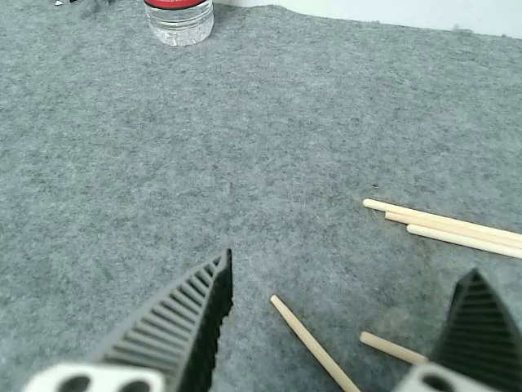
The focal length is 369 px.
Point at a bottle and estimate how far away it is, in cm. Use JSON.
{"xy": [179, 15], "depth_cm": 29.4}
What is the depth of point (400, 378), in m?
0.16
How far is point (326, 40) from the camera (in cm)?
31.0
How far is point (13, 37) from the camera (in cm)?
31.4
